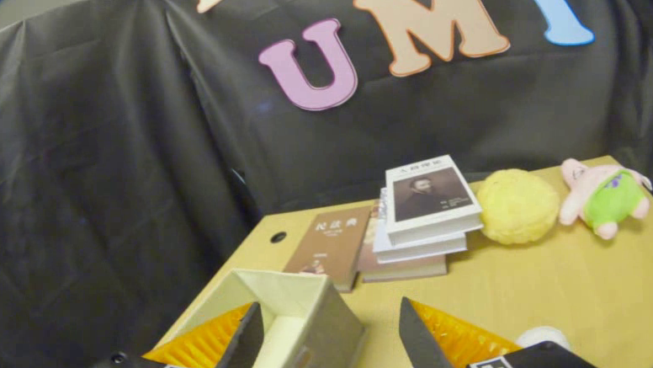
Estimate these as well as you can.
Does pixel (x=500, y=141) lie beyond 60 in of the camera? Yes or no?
No
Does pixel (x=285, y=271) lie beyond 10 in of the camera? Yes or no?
Yes
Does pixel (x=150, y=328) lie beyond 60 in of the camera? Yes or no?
No
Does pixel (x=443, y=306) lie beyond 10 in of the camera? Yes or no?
Yes
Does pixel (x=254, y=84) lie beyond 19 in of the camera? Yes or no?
Yes
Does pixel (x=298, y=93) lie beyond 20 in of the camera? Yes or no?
Yes
